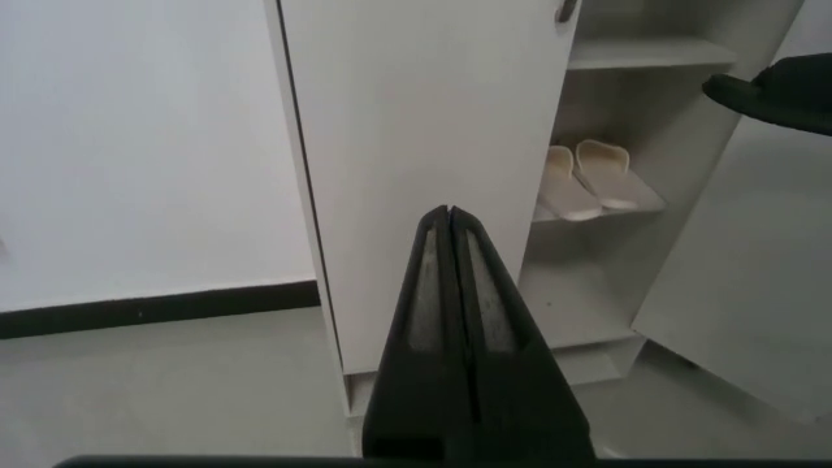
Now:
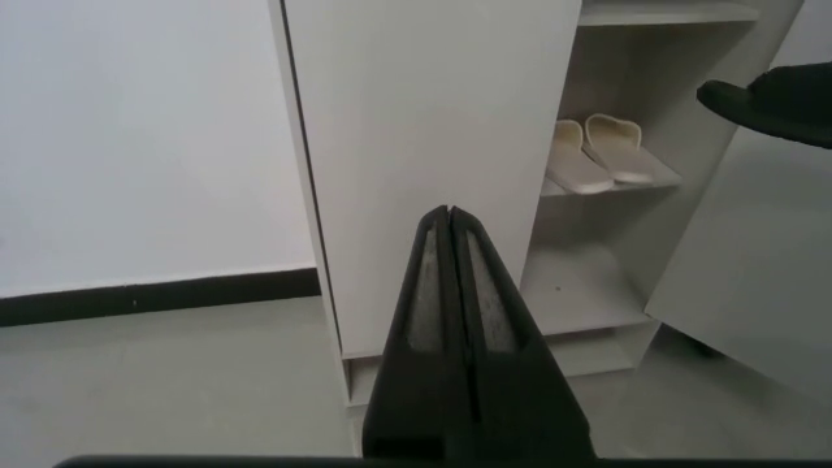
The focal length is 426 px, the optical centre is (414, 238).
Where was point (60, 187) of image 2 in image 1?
[69, 206]
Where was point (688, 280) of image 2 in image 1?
[672, 300]
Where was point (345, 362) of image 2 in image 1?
[345, 376]
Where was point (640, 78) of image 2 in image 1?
[629, 105]
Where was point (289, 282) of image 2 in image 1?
[289, 294]
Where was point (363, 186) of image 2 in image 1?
[364, 218]
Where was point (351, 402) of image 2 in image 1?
[351, 413]
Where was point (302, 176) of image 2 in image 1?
[307, 210]
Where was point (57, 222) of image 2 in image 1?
[66, 239]
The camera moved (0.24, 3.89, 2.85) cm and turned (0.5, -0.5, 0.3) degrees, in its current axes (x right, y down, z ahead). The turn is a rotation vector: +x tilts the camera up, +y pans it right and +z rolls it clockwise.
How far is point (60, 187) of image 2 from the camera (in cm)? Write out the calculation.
Same point in image 1: (69, 206)
Lens distortion: small
With the camera's turn undone = (69, 206) rotated by (-0.5, 0.5, -0.3) degrees = (75, 212)
Parallax in y = 212 − 187 = 25 px
Pixels from centre = 212 − 238 = -26 px
Depth = (focal length × move down − pixels from centre × move ahead) / parallax = (426 × 3.89 − (-26) × 2.85) / 25 = (1657.14 − (-74.1)) / 25 = 1731.24 / 25 = 69.2 cm
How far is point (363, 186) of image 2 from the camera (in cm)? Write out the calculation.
Same point in image 1: (364, 218)
Lens distortion: small
With the camera's turn undone = (364, 218) rotated by (-0.5, 0.5, -0.3) degrees = (368, 222)
Parallax in y = 222 − 186 = 36 px
Pixels from centre = 222 − 238 = -16 px
Depth = (focal length × move down − pixels from centre × move ahead) / parallax = (426 × 3.89 − (-16) × 2.85) / 36 = (1657.14 − (-45.6)) / 36 = 1702.74 / 36 = 47.3 cm
